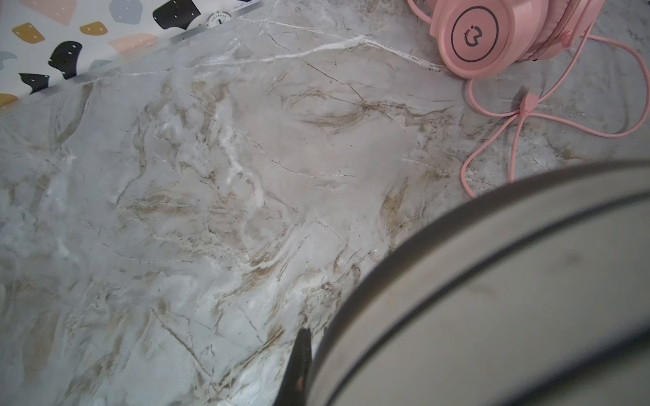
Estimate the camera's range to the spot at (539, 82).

30.7 centimeters

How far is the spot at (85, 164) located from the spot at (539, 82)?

58.4 centimeters

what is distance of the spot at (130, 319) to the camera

23.7 centimeters

